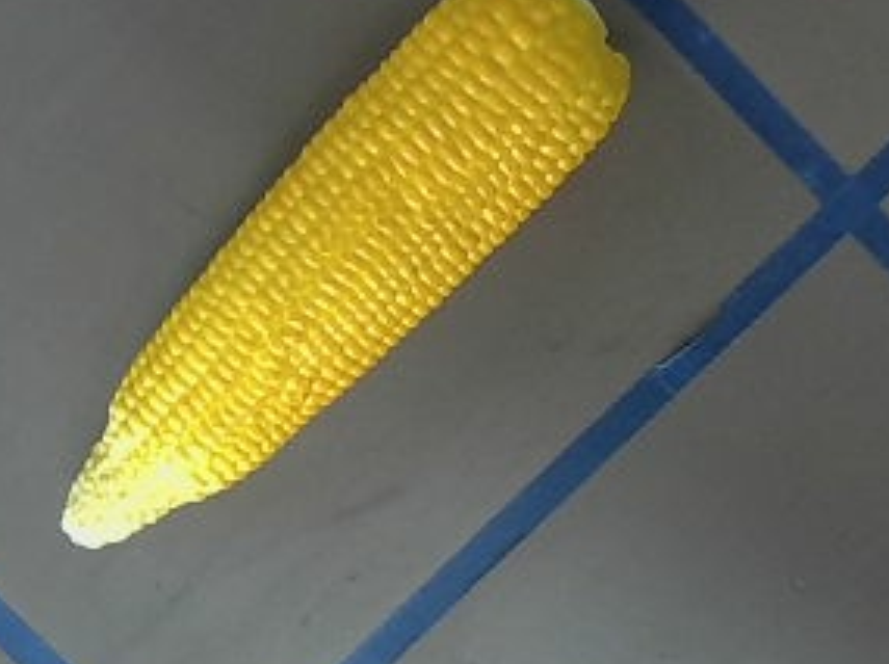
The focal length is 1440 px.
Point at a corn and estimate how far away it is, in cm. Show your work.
Position in the image: (497, 95)
Opposite edges: (79, 542), (584, 2)
Span in pixels = sqrt((584 - 79)**2 + (542 - 2)**2) = 739 px
Real span ~ 18.0 cm
Distance = focal length * real span / span in pixels = 1440 * 18.0 / 739 = 35.1 cm
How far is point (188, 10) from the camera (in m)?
0.373
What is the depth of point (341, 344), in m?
0.342
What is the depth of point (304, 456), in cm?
38.7
